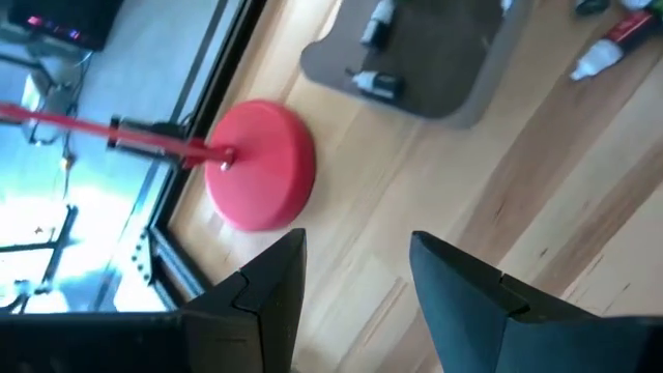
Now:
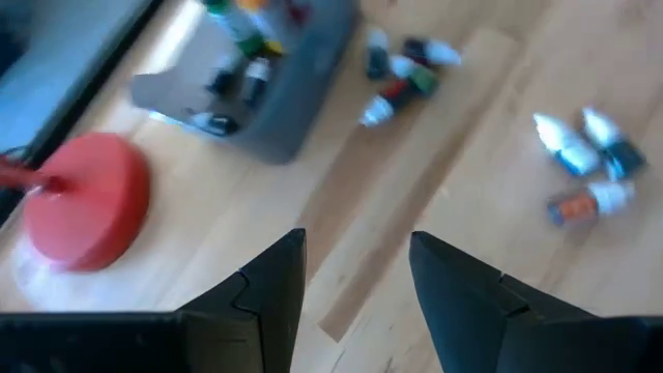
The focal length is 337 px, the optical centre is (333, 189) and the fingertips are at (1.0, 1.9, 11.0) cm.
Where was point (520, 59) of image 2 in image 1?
out of view
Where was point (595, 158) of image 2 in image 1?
out of view
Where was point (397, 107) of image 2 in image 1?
[628, 51]
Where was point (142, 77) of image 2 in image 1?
[309, 47]
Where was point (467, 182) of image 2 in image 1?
out of view
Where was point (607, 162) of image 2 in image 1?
out of view
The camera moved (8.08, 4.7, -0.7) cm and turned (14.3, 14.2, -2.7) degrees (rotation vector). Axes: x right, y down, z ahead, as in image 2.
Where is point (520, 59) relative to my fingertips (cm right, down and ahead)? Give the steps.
Match in image 1: out of view, so can't triangulate
Estimated depth ≈ 26.6 cm
Right of the camera ≈ 14.9 cm
Down from the camera ≈ -10.4 cm
From the fingertips = (right, down, depth) − fingertips = (14.9, -10.4, 26.6) − (1.0, 1.9, 11.0) = (13.9, -12.3, 15.6) cm
Is that point where the fingertips would close? no
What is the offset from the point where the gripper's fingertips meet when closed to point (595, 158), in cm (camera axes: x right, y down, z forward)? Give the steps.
Match in image 1: out of view, so can't triangulate
Estimated depth ≈ 21.6 cm
Right of the camera ≈ 17.0 cm
Down from the camera ≈ -2.0 cm
From the fingertips = (right, down, depth) − fingertips = (17.0, -2.0, 21.6) − (1.0, 1.9, 11.0) = (16.0, -3.9, 10.6) cm
Is that point where the fingertips would close? no
